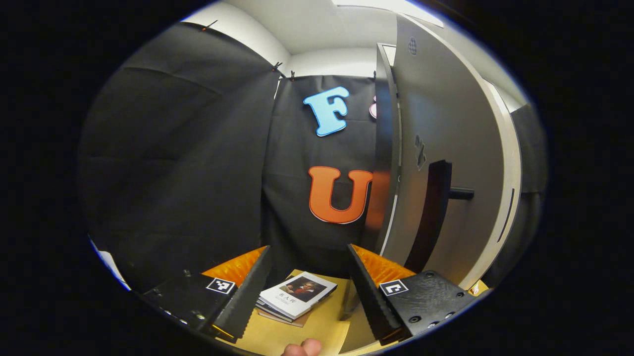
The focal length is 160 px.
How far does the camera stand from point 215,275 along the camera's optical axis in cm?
7.5

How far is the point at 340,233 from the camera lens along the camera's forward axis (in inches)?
29.84

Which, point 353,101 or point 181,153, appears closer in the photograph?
point 181,153

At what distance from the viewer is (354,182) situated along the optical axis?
76.1 cm

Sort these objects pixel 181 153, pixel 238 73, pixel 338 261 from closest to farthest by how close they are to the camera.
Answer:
pixel 181 153 < pixel 238 73 < pixel 338 261

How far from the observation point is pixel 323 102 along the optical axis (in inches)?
33.40

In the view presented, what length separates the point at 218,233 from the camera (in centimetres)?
57.0

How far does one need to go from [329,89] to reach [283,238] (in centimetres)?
107.0

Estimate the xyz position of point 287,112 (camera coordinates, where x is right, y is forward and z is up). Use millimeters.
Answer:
(-172, 864, 467)

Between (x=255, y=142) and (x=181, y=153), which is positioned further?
(x=255, y=142)

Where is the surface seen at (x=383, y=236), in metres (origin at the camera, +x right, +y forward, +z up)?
(0.138, 0.282, -0.128)

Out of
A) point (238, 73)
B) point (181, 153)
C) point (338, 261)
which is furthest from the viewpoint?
point (338, 261)

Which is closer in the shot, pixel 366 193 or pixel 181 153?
pixel 181 153

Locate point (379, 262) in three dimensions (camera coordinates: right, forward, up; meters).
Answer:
(0.053, 0.107, -0.077)

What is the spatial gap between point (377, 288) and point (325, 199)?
2.371 ft

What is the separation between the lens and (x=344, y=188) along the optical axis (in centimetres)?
78.6

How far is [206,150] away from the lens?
502 millimetres

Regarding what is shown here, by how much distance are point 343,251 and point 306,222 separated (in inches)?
10.48

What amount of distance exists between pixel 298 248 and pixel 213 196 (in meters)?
0.549

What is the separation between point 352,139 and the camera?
2.639 feet

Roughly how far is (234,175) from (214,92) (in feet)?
1.415

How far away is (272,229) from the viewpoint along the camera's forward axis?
83.4cm

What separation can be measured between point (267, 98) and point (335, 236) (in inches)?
36.55
